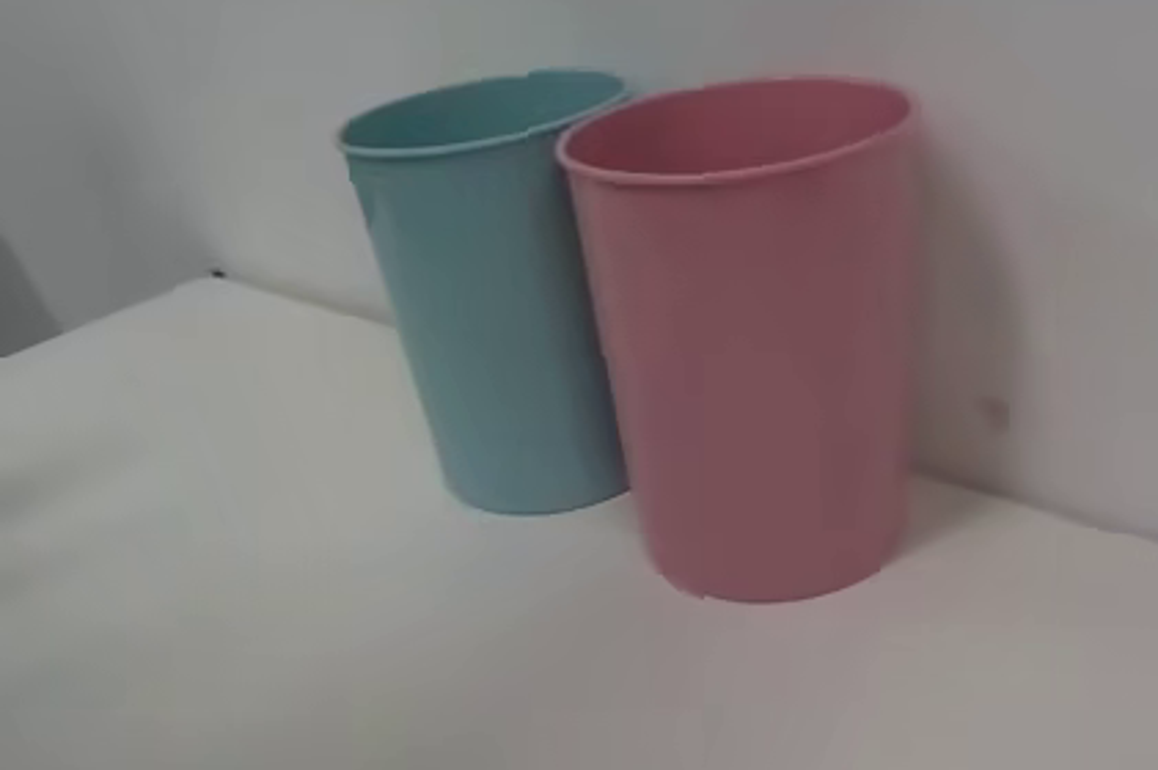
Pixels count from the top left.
Next: overall length of the pink bin at (755, 292). [cm]
Answer:
Looks like 26.1 centimeters.
Where along the depth axis is the light blue bin at (468, 218), counting from the camera, in cm?
Answer:
The camera is 54.2 centimeters from the light blue bin at (468, 218).
Not the length, the width: how wide is the pink bin at (755, 292), in cm?
Answer:
About 14.3 centimeters across.
Distance, the pink bin at (755, 292) to the light blue bin at (468, 218), in cm?
Answer:
They're about 17.1 centimeters apart.
